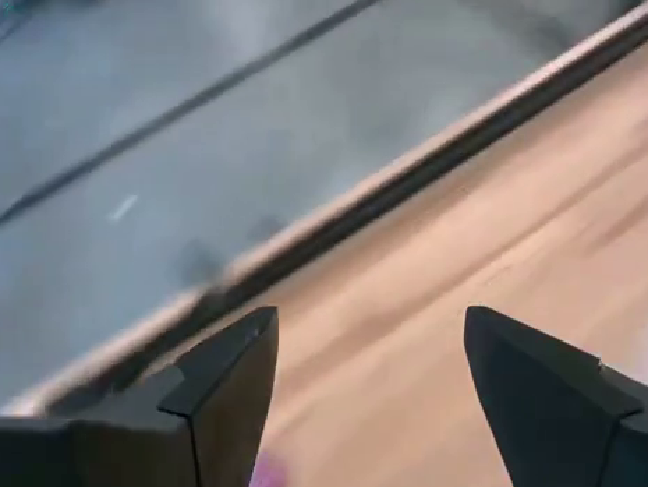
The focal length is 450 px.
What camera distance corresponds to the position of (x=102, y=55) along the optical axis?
217.3 cm

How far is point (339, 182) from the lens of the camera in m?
1.55

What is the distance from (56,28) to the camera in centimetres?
236.1

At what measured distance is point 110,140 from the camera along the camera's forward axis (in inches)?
74.41

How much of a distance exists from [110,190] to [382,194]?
1.59m

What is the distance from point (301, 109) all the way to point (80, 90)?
1091 millimetres

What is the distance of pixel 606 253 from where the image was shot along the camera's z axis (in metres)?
0.38

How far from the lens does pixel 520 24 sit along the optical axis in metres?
1.74

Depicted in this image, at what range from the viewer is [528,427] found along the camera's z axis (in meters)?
0.08

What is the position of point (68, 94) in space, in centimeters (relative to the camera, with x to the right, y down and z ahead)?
(-116.0, -67.9, 208.4)

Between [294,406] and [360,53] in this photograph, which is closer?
[294,406]

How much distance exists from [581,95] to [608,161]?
8.4 cm

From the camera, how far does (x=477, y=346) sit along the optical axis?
0.316 feet

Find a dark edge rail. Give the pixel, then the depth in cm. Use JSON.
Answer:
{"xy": [418, 183], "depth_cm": 44.2}

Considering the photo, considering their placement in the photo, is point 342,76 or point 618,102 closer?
point 618,102

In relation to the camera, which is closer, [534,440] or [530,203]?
[534,440]

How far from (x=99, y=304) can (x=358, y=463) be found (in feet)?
4.60

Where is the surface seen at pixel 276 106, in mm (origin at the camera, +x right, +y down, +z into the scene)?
(-185, -538, 1791)
